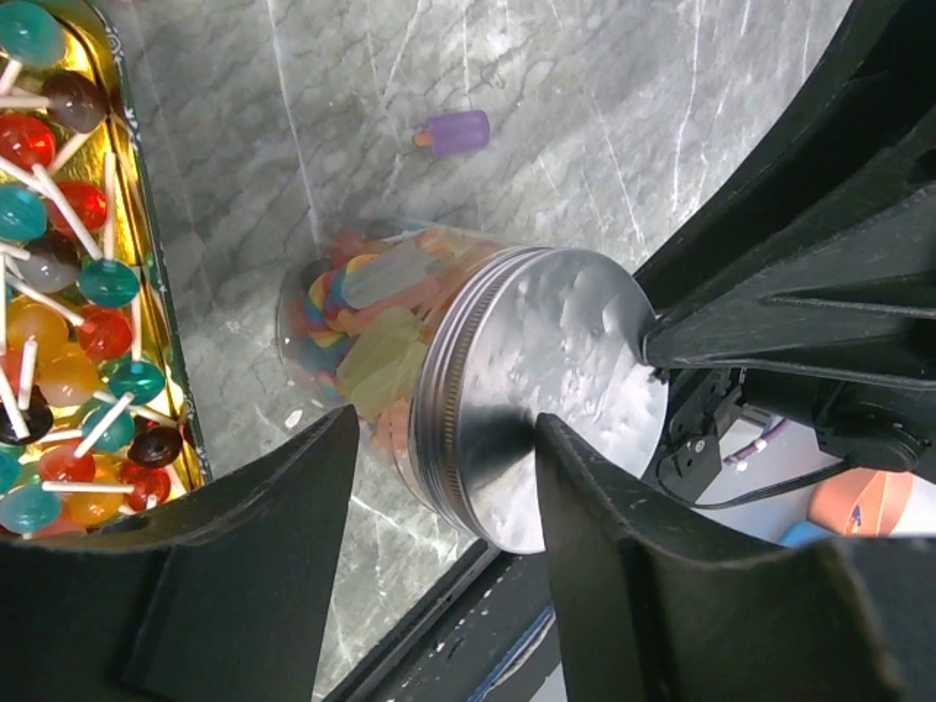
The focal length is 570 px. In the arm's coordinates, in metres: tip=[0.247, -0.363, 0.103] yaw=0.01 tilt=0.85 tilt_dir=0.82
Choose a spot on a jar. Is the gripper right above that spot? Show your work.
Jar: at (454, 335)
Spot straight below the gripper: (443, 422)
Error right in the image ≈ 0.001 m
Error up in the image ≈ 0.024 m
Image right, in the arm's axes = (cos(yaw), sin(yaw)) = (cos(0.01), sin(0.01)) = (1.000, 0.010)
Image up, in the arm's axes = (-sin(yaw), cos(yaw)) = (-0.010, 1.000)
Move = error right × image right + error up × image up = 0.001 × (1.000, 0.010) + 0.024 × (-0.010, 1.000) = (0.001, 0.024) m
New position = tip + move = (0.247, -0.363) + (0.001, 0.024) = (0.248, -0.339) m
Distance to move = √(0.001² + 0.024²) = 0.024 m
Lined up (within 0.02 m)? 0.024 ≥ 0.02, so no
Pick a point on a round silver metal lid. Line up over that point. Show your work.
Round silver metal lid: at (544, 329)
Spot straight below the gripper: (443, 422)
Error right in the image ≈ 0.023 m
Error up in the image ≈ 0.024 m
Image right, in the arm's axes = (cos(yaw), sin(yaw)) = (cos(0.01), sin(0.01)) = (1.000, 0.010)
Image up, in the arm's axes = (-sin(yaw), cos(yaw)) = (-0.010, 1.000)
Move = error right × image right + error up × image up = 0.023 × (1.000, 0.010) + 0.024 × (-0.010, 1.000) = (0.023, 0.024) m
New position = tip + move = (0.247, -0.363) + (0.023, 0.024) = (0.270, -0.339) m
Distance to move = √(0.023² + 0.024²) = 0.033 m
Lined up before the move (within 0.02 m)? 0.033 ≥ 0.02, so no
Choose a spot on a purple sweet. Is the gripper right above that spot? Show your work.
Purple sweet: at (457, 132)
Spot straight below the gripper: (443, 422)
Error right in the image ≈ 0.068 m
Error up in the image ≈ 0.077 m
Image right, in the arm's axes = (cos(yaw), sin(yaw)) = (cos(0.01), sin(0.01)) = (1.000, 0.010)
Image up, in the arm's axes = (-sin(yaw), cos(yaw)) = (-0.010, 1.000)
Move = error right × image right + error up × image up = 0.068 × (1.000, 0.010) + 0.077 × (-0.010, 1.000) = (0.067, 0.078) m
New position = tip + move = (0.247, -0.363) + (0.067, 0.078) = (0.314, -0.285) m
Distance to move = √(0.067² + 0.078²) = 0.103 m
Lined up (within 0.02 m)? 0.103 ≥ 0.02, so no
